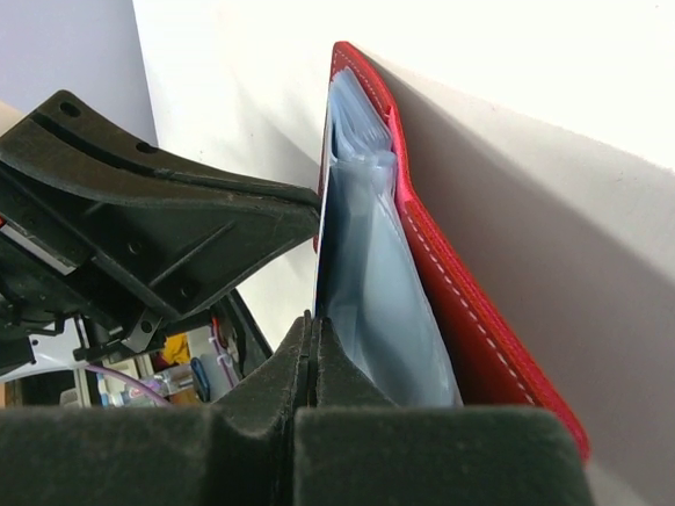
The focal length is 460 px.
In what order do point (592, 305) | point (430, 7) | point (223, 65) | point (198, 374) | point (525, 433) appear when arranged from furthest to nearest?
1. point (198, 374)
2. point (223, 65)
3. point (430, 7)
4. point (592, 305)
5. point (525, 433)

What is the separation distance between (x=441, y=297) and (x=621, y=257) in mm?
39

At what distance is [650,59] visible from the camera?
3.31 inches

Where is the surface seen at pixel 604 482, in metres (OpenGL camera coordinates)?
(0.069, -0.059, -0.115)

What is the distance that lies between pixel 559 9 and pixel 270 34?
16.1cm

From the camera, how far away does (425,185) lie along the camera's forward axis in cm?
15.0

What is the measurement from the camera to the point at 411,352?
0.379 feet

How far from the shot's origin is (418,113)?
0.144 m

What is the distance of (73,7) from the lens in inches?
21.66

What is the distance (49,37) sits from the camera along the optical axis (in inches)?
21.85

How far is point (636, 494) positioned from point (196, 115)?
39.3cm

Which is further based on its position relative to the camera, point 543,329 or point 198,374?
point 198,374

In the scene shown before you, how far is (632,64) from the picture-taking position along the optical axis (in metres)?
0.087

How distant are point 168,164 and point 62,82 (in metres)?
0.521

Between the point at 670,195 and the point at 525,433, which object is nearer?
the point at 525,433

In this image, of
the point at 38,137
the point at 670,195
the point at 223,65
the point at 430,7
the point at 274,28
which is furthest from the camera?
the point at 223,65

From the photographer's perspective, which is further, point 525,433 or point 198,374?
point 198,374

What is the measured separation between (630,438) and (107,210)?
0.627 feet

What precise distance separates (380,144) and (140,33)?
0.534m

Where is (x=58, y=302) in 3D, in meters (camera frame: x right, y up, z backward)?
(-0.133, -0.024, -0.214)

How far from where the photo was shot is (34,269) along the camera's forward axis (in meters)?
0.181

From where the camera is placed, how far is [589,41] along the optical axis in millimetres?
93

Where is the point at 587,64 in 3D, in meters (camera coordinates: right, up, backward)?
(0.051, 0.039, -0.094)
